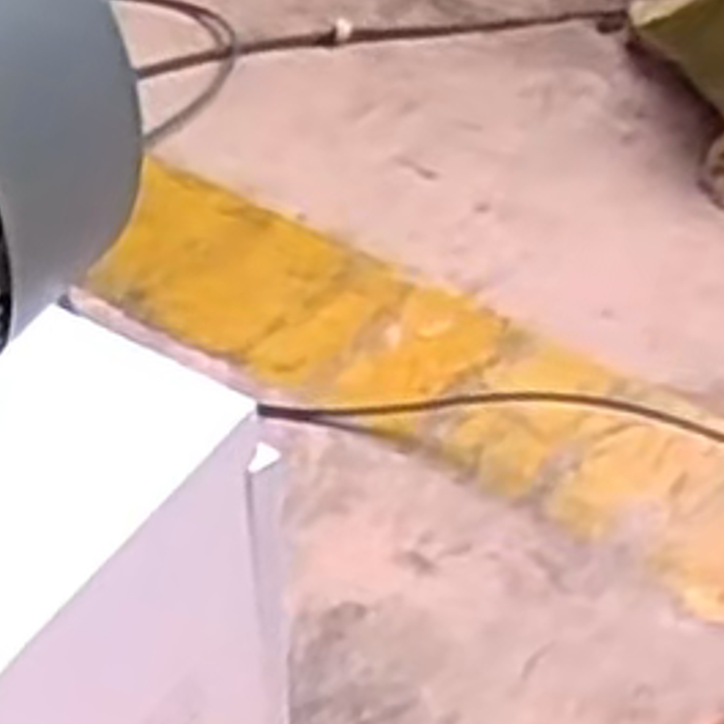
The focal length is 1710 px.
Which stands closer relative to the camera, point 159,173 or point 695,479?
point 695,479

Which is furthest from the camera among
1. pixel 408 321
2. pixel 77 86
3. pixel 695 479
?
pixel 408 321

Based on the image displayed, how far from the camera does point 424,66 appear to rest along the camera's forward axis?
2.616 metres

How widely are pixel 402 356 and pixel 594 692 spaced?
55.4 centimetres

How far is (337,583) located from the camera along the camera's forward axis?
1.770 metres

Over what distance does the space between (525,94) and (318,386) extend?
2.398 ft

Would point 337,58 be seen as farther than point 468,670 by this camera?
Yes

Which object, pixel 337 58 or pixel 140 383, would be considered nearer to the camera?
pixel 140 383

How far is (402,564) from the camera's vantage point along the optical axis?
5.871ft

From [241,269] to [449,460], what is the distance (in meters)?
0.491

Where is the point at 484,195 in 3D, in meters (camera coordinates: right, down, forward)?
(0.164, -0.223, 2.334)

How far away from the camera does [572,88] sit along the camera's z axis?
2.531m

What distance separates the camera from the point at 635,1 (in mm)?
2692

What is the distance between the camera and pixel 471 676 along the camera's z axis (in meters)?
1.677

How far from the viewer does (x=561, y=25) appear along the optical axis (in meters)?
2.702

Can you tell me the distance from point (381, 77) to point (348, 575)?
1033 mm

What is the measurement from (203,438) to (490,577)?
76.4 cm

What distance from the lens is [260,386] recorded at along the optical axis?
2041 mm

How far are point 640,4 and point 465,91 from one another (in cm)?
33.6

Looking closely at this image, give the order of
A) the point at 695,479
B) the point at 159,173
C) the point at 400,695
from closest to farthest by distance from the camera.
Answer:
the point at 400,695 < the point at 695,479 < the point at 159,173

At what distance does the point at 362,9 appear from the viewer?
2.804 meters

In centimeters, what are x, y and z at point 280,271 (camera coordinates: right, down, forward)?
(-10.9, -11.8, 225.9)

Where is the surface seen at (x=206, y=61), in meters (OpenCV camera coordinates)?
(-0.244, -0.468, 2.690)
